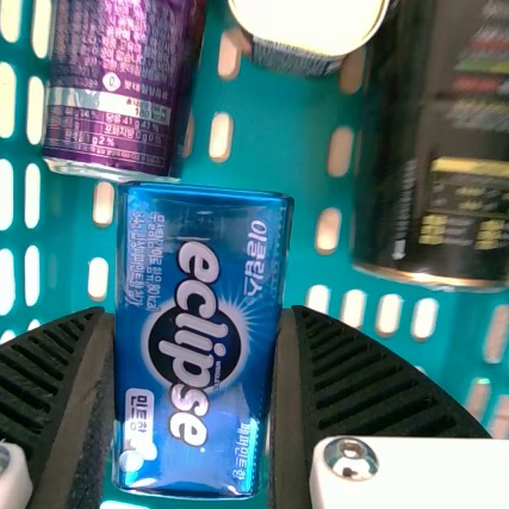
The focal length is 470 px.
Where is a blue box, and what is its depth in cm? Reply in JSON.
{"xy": [202, 250], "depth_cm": 10.4}
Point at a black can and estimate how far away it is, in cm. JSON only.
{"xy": [470, 76], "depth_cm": 14.9}
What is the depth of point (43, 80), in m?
0.19
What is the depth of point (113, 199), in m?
0.23
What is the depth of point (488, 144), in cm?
15.1
